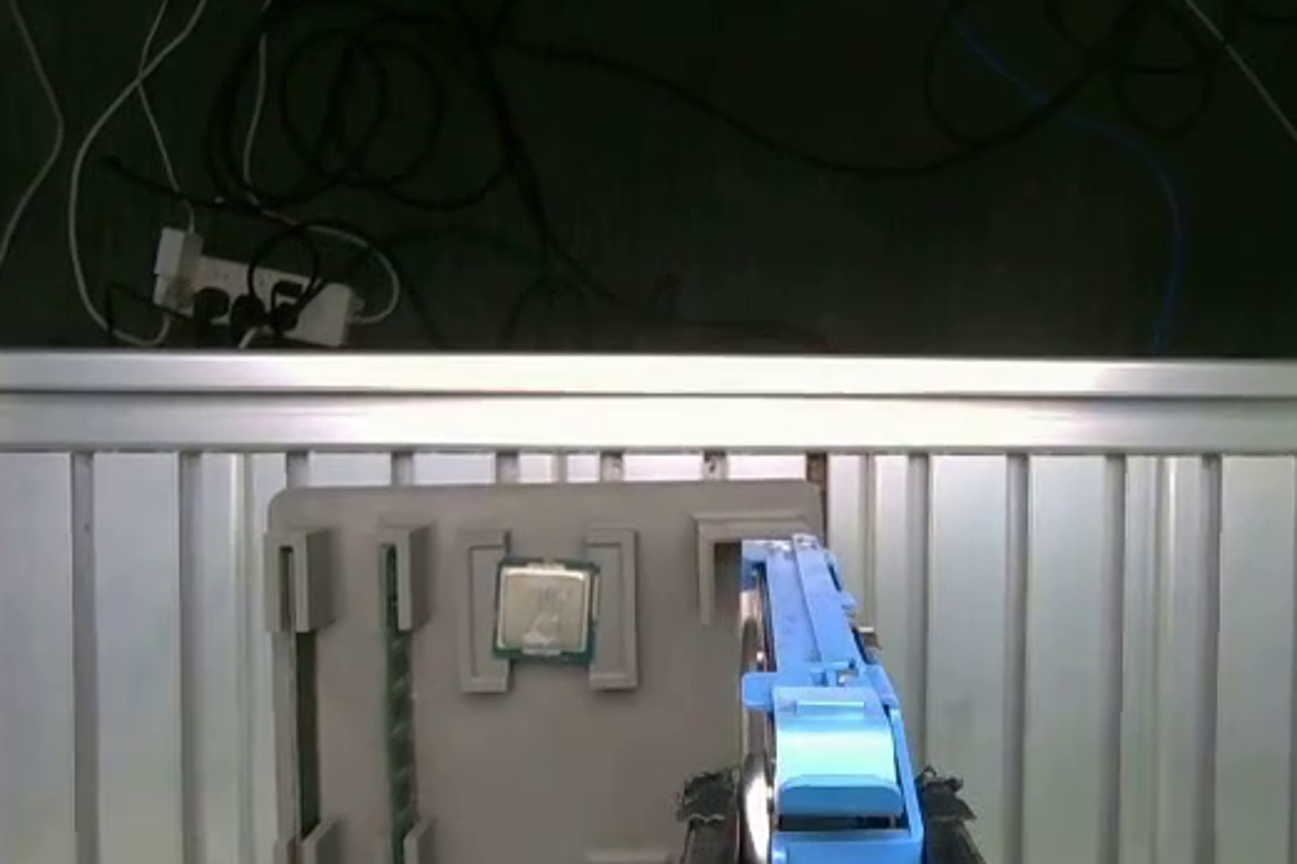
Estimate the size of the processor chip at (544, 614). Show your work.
Actual size ≈ 3.6 cm
Endpoints: (541, 659), (548, 560)
Size in the image = √((548 − 541)² + (659 − 560)²) = 99 px
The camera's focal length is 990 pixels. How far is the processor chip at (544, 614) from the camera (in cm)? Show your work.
Depth = focal length × actual size ÷ size in the image = 990 × 3.6 ÷ 99 = 36.0 cm
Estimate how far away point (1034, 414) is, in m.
0.386
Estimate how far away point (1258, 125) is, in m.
1.222
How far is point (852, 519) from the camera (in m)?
0.383
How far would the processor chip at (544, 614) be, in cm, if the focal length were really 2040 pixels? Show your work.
Depth = focal length × actual size ÷ size in the image = 2040 × 3.6 ÷ 99 = 74.2 cm
